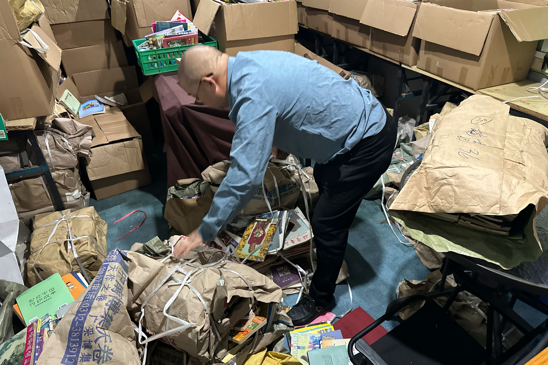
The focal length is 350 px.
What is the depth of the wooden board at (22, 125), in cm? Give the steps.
Edge pixels: (5, 126), (36, 122)
Physical size ≈ 16.2 cm
Apparent size = √((36 - 5)² + (126 - 122)²) = 31 px
Distance = focal length · physical size / apparent size = 350 · 16.2 / 31 = 182.9 cm
